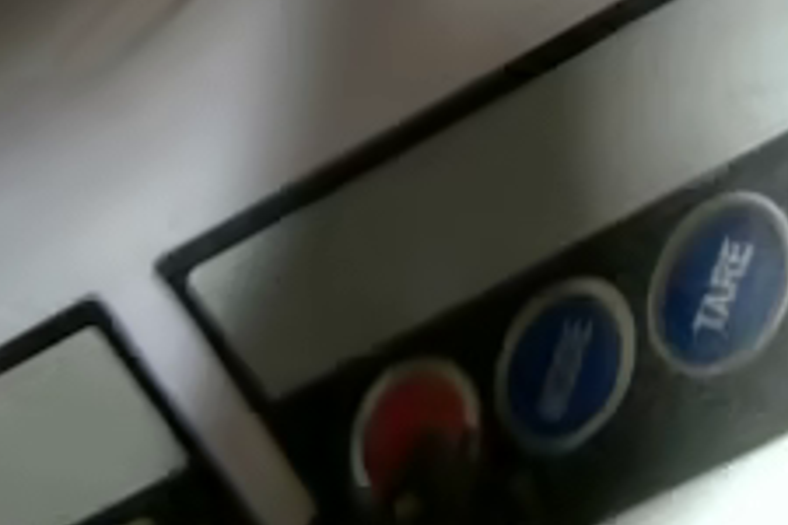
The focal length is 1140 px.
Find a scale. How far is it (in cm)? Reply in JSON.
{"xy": [621, 141], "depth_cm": 8.7}
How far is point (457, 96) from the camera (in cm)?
8.7
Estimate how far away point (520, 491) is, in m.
0.096
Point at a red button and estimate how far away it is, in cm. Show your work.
Position in the image: (418, 404)
Endpoints: (354, 444), (471, 388)
Apparent size = √((471 − 354)² + (444 − 388)²) = 130 px
Real size ≈ 1.1 cm
Depth = focal length × real size / apparent size = 1140 × 1.1 / 130 = 9.6 cm
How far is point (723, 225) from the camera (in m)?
0.089
